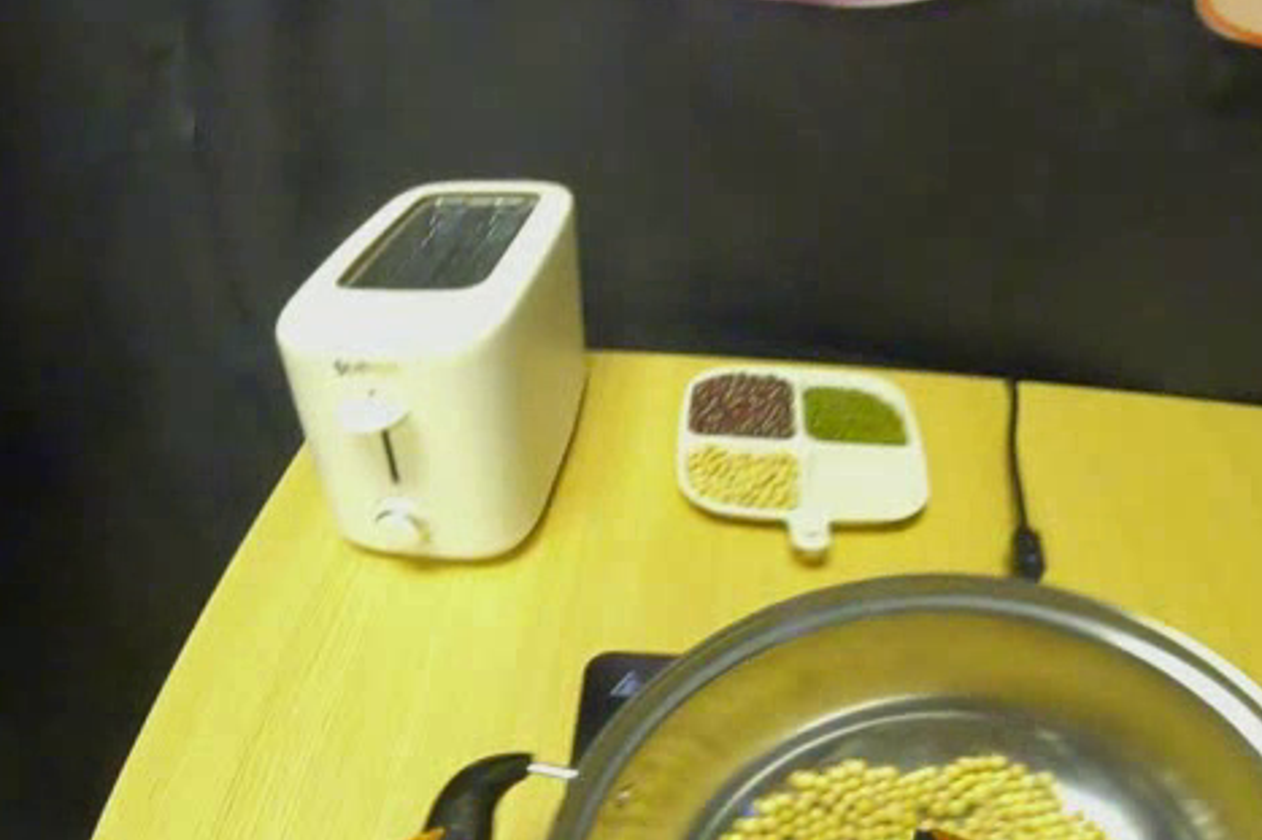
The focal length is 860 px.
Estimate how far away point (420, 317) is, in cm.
37.9
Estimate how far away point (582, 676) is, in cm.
41.1
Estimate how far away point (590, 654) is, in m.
0.42
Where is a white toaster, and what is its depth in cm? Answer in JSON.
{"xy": [431, 330], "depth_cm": 37.3}
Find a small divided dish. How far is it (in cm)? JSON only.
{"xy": [803, 457], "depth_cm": 54.1}
